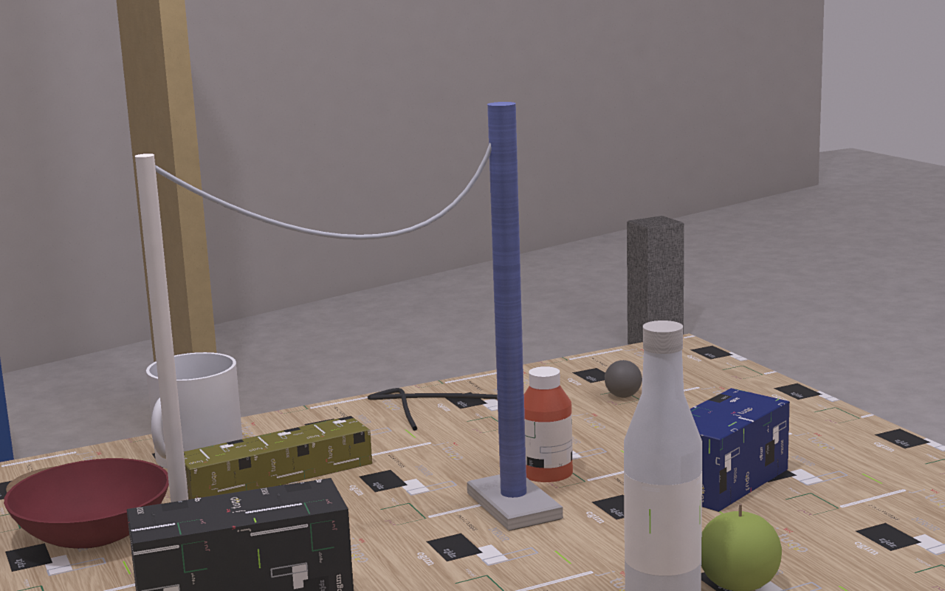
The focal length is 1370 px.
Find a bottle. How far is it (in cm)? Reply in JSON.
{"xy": [662, 473], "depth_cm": 102.8}
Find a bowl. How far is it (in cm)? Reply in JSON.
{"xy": [85, 500], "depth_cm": 129.9}
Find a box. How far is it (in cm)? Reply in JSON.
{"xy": [740, 444], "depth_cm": 126.1}
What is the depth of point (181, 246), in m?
3.190
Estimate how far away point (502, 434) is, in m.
1.250
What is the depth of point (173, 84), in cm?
308.4
